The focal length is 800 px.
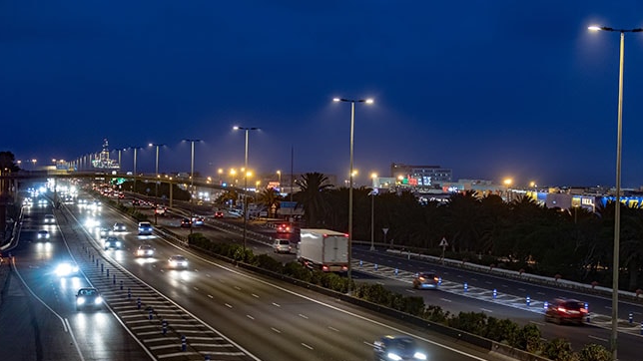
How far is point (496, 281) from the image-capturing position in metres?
56.2

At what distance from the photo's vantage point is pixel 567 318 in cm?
3610

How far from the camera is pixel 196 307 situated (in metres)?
40.0

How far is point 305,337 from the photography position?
3140 cm

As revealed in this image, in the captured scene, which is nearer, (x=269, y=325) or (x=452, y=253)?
(x=269, y=325)

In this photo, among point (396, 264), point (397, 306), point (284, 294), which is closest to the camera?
point (397, 306)

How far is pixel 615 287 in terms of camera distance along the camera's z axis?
25.4 metres

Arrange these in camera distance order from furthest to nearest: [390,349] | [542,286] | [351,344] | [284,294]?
1. [542,286]
2. [284,294]
3. [351,344]
4. [390,349]

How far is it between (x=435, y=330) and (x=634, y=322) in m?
11.1

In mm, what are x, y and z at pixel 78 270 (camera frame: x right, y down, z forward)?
(-17499, 6505, 57897)

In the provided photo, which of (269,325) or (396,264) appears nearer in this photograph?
(269,325)

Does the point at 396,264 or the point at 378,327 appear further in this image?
the point at 396,264

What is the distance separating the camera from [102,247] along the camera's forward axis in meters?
78.0

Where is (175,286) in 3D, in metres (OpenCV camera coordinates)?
(-8.94, 6.50, 49.12)

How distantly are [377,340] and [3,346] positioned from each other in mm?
13937

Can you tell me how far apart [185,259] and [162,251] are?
45.0 feet

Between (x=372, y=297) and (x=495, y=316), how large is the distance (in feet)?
19.7

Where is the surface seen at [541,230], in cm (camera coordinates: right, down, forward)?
(1894, 434, 6909)

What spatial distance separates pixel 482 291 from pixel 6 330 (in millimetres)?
27818

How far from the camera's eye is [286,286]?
49.6 metres

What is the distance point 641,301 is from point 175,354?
98.0 feet

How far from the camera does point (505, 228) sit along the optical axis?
77.2m

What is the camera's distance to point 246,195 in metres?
67.1
